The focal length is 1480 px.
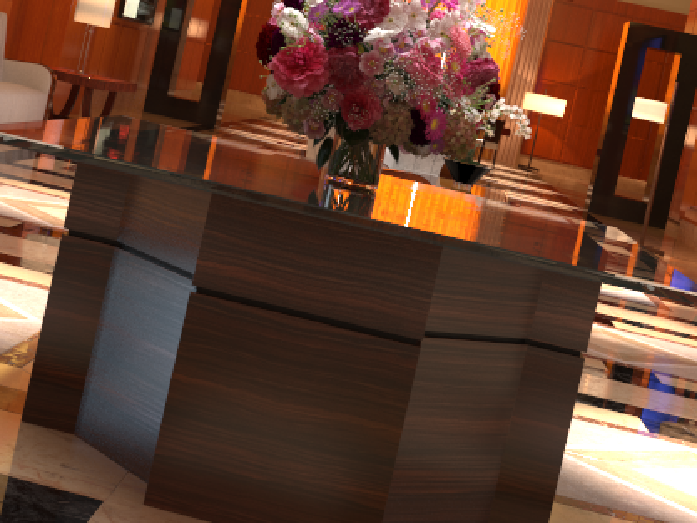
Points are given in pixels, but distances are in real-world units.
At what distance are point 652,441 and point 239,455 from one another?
97.2 inches

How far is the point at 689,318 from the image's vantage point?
31.6 feet

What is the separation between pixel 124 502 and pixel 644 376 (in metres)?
3.94

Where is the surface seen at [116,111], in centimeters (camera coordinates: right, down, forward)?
(-286, -184, 1807)

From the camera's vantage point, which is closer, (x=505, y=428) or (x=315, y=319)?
(x=315, y=319)

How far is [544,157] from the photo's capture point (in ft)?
101

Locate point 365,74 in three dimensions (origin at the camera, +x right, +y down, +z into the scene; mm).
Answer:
(42, -460, 3633)

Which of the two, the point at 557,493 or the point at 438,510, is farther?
the point at 557,493

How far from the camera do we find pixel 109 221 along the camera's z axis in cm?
369

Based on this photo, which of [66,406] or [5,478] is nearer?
[5,478]

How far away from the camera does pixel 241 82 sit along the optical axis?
30.8 m

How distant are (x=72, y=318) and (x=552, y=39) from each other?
2752 cm

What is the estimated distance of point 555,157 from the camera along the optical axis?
101ft

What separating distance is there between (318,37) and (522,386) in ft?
3.23

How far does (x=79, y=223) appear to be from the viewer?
145 inches

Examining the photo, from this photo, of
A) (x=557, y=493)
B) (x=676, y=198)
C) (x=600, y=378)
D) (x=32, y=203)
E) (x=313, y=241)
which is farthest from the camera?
(x=676, y=198)

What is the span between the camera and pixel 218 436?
3.32m

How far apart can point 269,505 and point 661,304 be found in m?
7.08

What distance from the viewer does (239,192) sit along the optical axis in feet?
10.2

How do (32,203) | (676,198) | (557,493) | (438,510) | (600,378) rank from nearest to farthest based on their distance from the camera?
1. (438,510)
2. (557,493)
3. (600,378)
4. (32,203)
5. (676,198)

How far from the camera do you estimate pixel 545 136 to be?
30628mm

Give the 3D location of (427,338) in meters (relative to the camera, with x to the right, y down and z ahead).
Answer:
(0.18, 0.17, 3.43)

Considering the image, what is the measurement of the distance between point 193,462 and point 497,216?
3.73 ft
